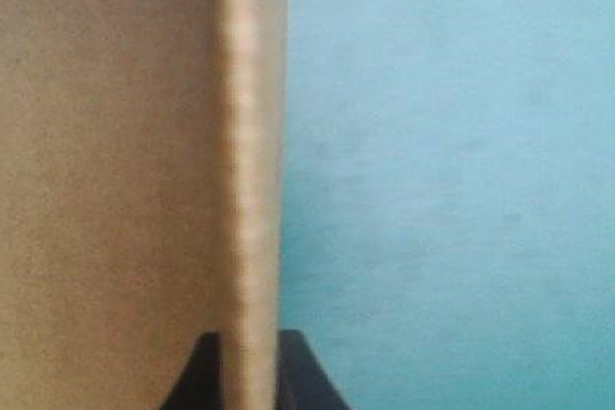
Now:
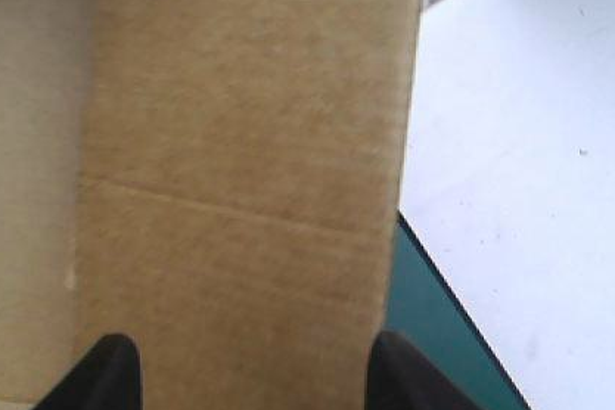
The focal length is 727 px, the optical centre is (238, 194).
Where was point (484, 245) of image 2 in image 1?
out of view
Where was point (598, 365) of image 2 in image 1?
out of view
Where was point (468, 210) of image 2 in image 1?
out of view
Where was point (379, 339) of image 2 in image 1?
on the gripper
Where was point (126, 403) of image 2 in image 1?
on the gripper
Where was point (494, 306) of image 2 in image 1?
out of view
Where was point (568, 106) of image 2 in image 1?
out of view
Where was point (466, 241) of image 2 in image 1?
out of view
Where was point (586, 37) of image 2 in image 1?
out of view
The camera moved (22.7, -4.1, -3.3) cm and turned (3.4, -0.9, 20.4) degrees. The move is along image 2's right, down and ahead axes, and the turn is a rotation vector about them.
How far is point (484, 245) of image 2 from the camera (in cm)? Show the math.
Match in image 1: out of view, so can't triangulate
Depth ≈ 32.3 cm
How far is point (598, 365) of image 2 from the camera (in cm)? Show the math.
Match in image 1: out of view, so can't triangulate
Depth ≈ 32.8 cm
